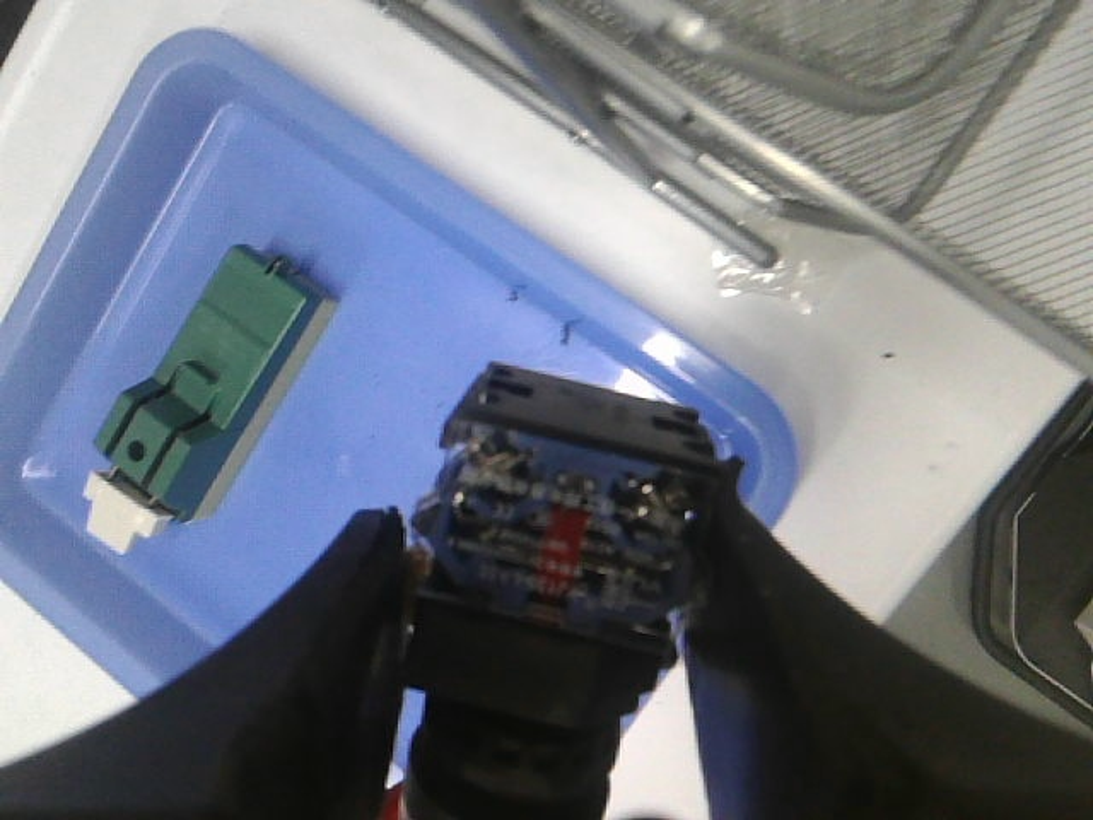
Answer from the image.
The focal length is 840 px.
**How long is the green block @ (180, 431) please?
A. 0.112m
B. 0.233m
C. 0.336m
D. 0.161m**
A.

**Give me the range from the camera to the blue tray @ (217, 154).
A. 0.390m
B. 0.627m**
A.

